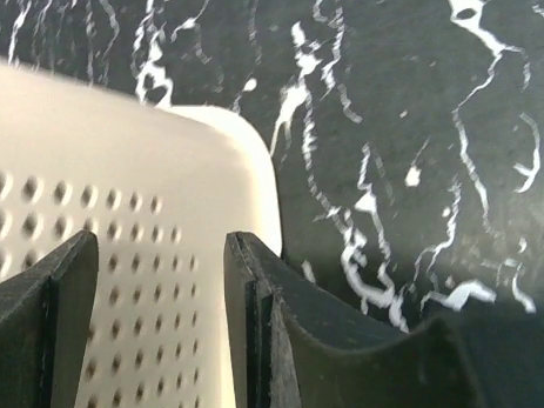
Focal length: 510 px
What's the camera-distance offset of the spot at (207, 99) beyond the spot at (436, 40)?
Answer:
about 0.051 metres
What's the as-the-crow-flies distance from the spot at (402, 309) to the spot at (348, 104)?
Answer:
about 0.088 metres
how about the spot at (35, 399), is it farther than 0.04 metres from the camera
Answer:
yes
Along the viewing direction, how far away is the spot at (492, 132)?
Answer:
about 0.201 metres
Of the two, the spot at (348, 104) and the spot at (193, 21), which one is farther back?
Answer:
the spot at (193, 21)
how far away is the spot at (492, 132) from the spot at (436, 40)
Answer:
about 0.043 metres
